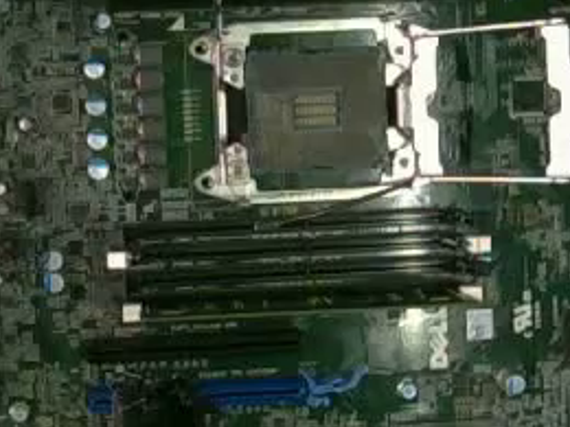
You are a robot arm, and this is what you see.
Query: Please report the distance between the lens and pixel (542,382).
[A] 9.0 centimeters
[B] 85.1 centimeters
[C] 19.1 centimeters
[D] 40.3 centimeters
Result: D
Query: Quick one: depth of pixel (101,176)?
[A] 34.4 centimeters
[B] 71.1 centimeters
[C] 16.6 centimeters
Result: A
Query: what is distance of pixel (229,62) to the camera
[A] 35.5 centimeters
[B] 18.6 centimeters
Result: A
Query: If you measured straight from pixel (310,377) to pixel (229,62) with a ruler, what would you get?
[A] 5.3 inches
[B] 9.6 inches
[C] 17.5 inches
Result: A
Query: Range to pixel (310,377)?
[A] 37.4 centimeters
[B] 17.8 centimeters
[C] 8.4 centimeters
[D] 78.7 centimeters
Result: A
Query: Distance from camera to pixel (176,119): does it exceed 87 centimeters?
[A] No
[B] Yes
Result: A
